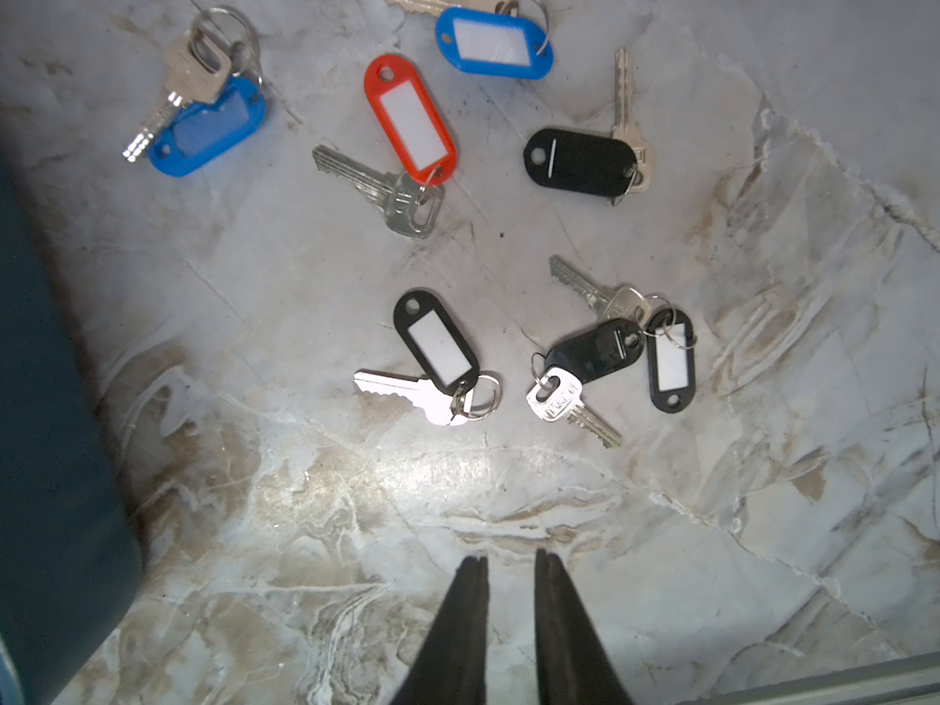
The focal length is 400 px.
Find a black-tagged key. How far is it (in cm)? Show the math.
Pixel: (581, 163)
Edge pixels: (523, 152), (635, 172)
Apparent span = √((635 - 523)² + (172 - 152)²) = 114 px
Actual span ≈ 4.8 cm
Depth = focal length × actual span / apparent span = 400 × 4.8 / 114 = 16.8 cm
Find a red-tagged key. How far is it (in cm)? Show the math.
Pixel: (409, 118)
Edge pixels: (385, 133), (434, 107)
Apparent span = √((434 - 385)² + (133 - 107)²) = 55 px
Actual span ≈ 2.2 cm
Depth = focal length × actual span / apparent span = 400 × 2.2 / 55 = 16.0 cm
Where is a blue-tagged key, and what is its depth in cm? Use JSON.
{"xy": [495, 45], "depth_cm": 15.0}
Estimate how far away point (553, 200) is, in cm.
17.3
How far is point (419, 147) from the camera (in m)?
0.160
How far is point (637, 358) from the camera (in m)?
0.186
